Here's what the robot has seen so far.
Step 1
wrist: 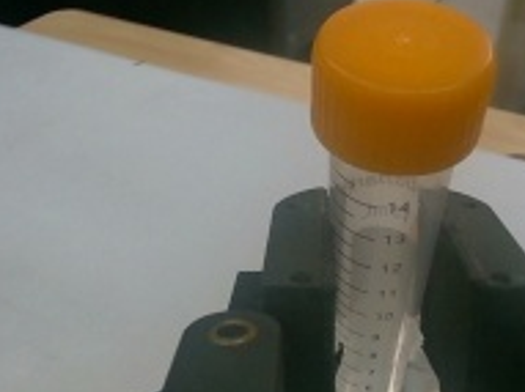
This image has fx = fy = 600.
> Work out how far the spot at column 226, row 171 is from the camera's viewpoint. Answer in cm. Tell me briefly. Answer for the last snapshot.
It's about 43.2 cm away.
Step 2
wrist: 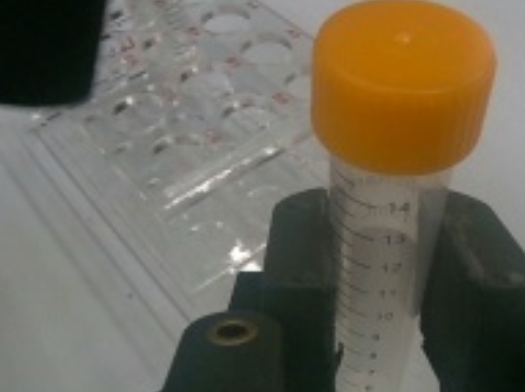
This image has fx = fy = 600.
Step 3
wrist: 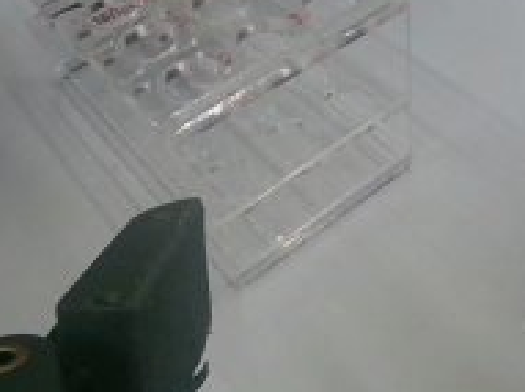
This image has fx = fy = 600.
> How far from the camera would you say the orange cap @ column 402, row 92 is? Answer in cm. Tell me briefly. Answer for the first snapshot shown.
Close to 5.6 cm.
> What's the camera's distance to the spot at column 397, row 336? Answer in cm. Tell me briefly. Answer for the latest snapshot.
18.1 cm, roughly.
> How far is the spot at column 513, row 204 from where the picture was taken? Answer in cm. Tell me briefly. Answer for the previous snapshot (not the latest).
23.4 cm.
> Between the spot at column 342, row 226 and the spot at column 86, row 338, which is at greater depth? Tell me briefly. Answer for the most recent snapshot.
The spot at column 342, row 226 lies farther out.
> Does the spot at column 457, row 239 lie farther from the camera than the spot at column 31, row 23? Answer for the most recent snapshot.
No
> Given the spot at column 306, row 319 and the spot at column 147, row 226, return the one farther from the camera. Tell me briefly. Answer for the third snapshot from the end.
The spot at column 147, row 226 sits farther back.
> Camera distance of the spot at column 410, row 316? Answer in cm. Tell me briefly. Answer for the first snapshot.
It's roughly 9.1 cm from the lens.
